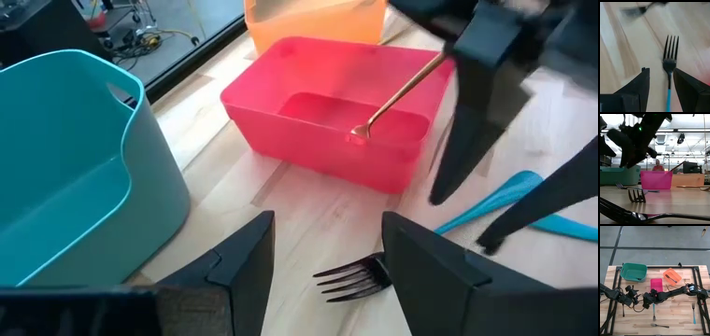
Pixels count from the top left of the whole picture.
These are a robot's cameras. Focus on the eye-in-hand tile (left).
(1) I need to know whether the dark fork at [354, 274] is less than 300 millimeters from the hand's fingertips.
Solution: yes
